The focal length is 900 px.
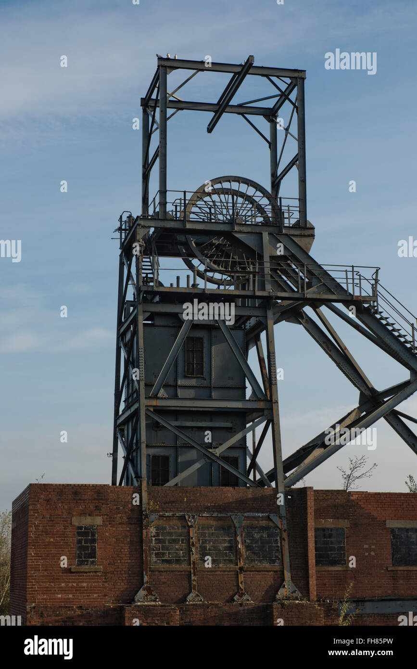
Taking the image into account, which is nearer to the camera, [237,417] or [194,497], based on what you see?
[194,497]

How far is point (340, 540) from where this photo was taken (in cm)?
2584

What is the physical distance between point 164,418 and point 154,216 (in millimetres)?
6418

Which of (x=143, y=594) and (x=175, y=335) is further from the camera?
(x=175, y=335)

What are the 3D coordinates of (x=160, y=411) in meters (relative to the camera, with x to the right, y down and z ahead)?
(-1.51, 2.46, 28.72)

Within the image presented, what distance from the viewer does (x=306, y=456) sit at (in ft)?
93.5

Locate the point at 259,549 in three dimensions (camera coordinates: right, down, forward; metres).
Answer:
(1.43, 5.97, 25.09)

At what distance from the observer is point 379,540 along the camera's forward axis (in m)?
26.2

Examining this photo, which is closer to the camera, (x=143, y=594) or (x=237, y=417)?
(x=143, y=594)

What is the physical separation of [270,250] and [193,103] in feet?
19.9

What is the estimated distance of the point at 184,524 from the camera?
81.4 ft

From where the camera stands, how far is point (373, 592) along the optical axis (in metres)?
25.7

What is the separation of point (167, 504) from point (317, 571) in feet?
15.4

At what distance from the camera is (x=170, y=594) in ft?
79.4

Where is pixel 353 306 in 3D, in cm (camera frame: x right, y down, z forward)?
(465, -90, 2891)

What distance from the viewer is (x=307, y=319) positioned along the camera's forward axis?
29484 millimetres

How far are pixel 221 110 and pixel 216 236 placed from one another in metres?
4.68

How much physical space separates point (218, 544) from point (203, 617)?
2.03m

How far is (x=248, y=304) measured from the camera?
101 feet

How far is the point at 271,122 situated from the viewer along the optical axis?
106 feet
